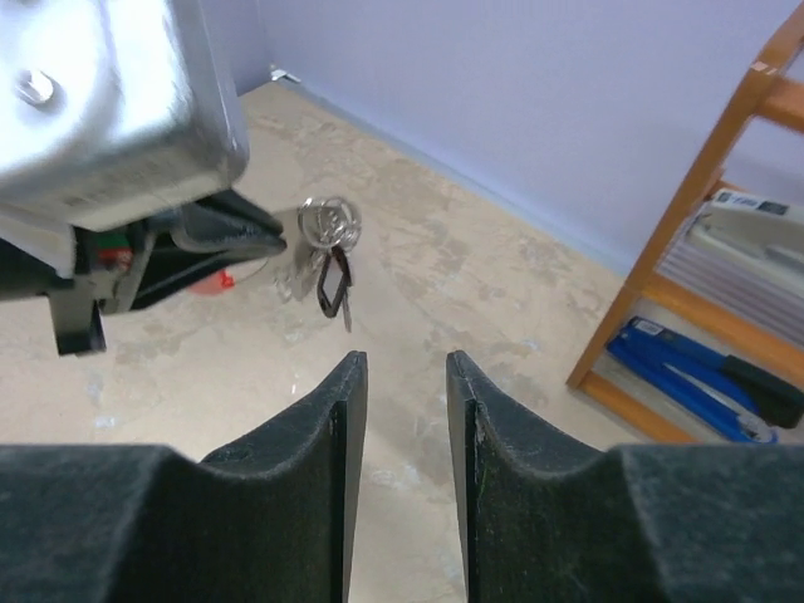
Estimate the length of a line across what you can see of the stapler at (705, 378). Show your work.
Physical span ≈ 5.4 cm
Edge pixels: (689, 409), (719, 354)
Span in the image = sqrt((719 - 689)^2 + (409 - 354)^2) = 63 px
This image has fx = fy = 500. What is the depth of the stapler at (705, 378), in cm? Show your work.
Distance from the camera = focal length * physical span / span in the image = 500 * 5.4 / 63 = 42.9 cm
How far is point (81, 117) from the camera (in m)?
0.079
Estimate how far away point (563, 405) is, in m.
0.443
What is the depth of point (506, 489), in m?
0.059
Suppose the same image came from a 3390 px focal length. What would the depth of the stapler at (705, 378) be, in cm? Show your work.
Distance from the camera = focal length * physical span / span in the image = 3390 * 5.4 / 63 = 290.6 cm
